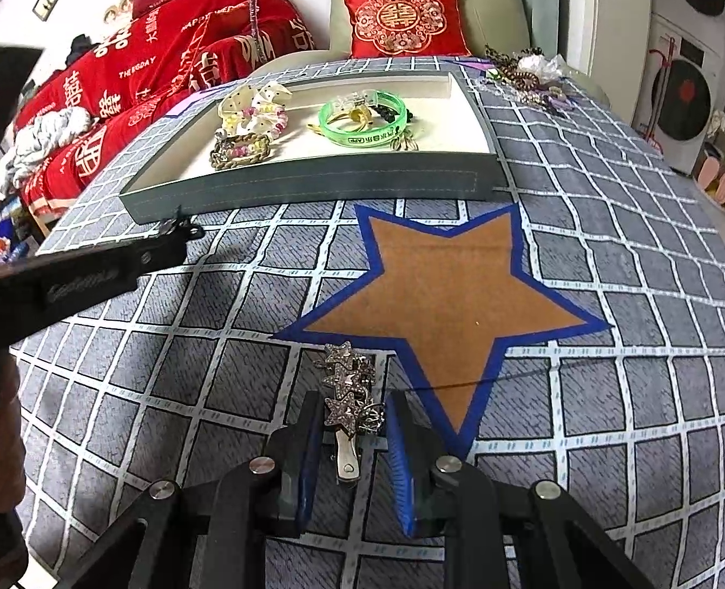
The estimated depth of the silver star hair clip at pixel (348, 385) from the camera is 13.1 cm.
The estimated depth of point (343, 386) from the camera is 13.2 cm.
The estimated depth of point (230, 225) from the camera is 21.6 cm.
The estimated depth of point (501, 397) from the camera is 12.5 cm.
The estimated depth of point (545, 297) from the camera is 15.2 cm.
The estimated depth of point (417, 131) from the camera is 27.0 cm.
